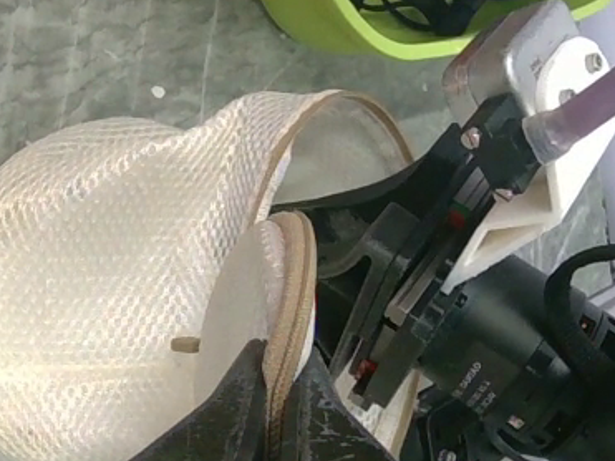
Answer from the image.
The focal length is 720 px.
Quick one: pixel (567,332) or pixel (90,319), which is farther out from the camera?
Pixel (90,319).
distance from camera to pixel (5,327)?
27.8 cm.
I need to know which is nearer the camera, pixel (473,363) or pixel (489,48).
Pixel (489,48).
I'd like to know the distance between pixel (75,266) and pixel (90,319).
2.1 cm.
